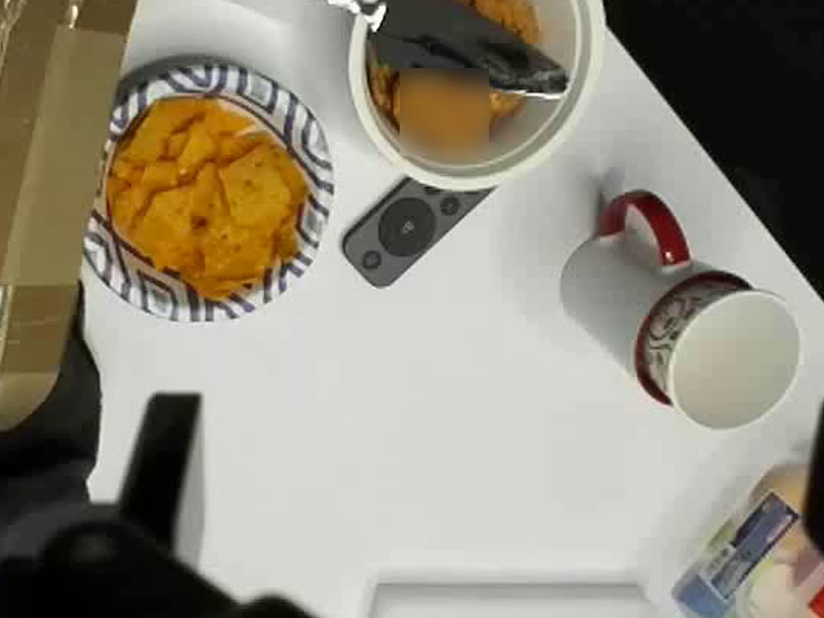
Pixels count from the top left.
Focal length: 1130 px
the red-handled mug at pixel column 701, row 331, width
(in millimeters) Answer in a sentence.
It's about 78 mm across.
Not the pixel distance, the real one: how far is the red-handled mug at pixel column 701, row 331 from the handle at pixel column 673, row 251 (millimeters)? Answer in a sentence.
I get 65 mm.
